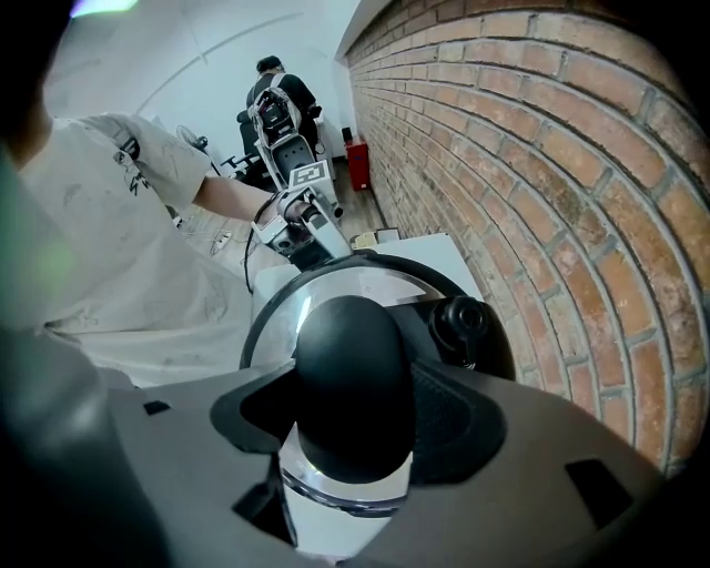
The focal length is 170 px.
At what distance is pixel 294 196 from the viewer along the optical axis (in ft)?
0.695

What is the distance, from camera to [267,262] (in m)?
1.468

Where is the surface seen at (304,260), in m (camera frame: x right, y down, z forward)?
(-0.083, -0.031, 0.269)

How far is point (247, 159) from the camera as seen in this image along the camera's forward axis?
1.668 metres

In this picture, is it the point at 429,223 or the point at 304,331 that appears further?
the point at 429,223

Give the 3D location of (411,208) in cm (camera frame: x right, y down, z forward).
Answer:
(27.3, -34.6, 76.4)

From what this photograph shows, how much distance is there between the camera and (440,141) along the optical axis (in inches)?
14.89

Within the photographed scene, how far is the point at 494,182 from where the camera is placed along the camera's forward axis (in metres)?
0.256

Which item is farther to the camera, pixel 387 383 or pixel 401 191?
pixel 401 191

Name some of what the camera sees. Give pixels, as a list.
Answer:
- small black valve (459, 324)

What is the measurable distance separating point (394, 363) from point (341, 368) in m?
0.031

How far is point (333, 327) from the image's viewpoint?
98 millimetres

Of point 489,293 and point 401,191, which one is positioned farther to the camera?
point 401,191

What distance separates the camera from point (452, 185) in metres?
0.402

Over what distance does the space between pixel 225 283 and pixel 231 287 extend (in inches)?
0.76

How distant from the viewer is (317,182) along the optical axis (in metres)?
0.216

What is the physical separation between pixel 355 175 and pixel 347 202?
317 mm

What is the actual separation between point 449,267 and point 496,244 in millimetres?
128
